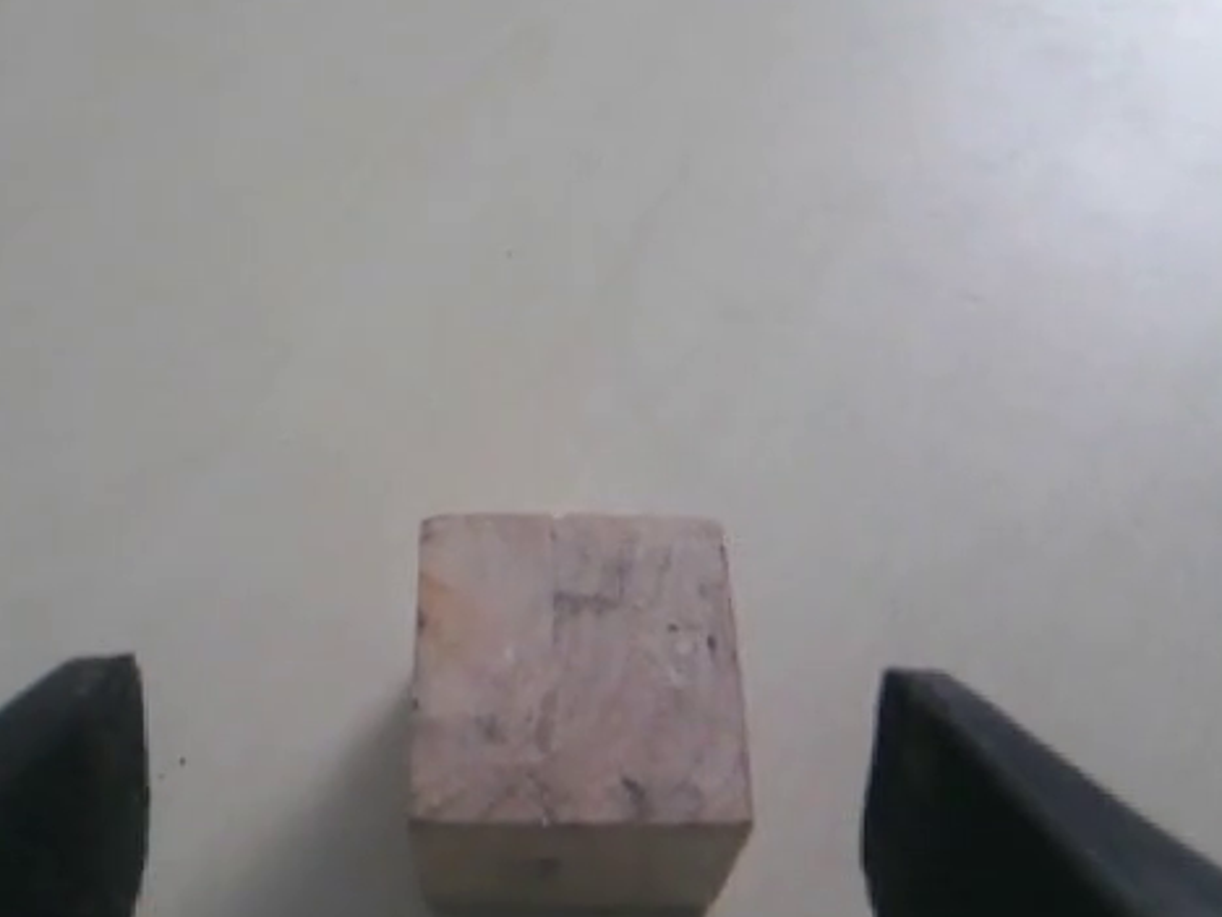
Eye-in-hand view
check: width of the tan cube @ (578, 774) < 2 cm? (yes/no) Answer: no
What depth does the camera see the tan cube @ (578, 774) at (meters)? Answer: 0.145 m
